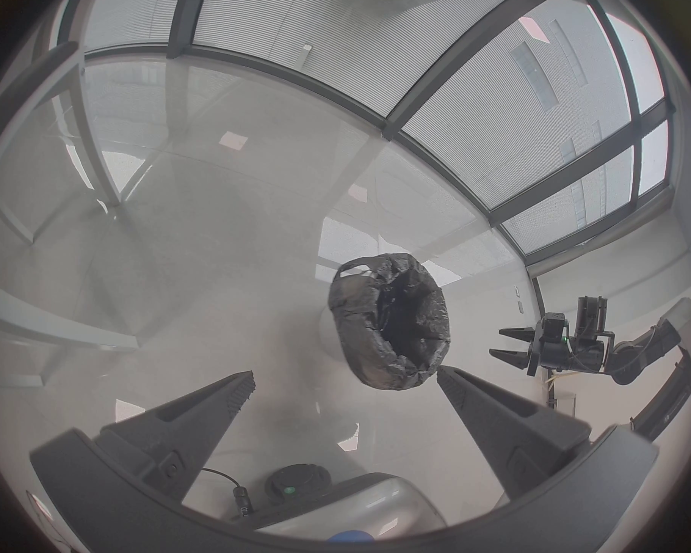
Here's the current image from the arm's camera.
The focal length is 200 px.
Tell me the distance from the viewpoint to the point at (317, 290).
A) 525 mm
B) 1041 mm
C) 2062 mm
-> A) 525 mm
does the point at (323, 143) sit closer to the lens than the point at (301, 370) does
A) Yes
B) No
-> B) No
Distance of the point at (317, 222) from the lens?
A) 1171 mm
B) 600 mm
C) 2283 mm
-> B) 600 mm
What's the camera depth reading for the point at (207, 330)?
A) 357 mm
B) 631 mm
C) 1113 mm
-> A) 357 mm
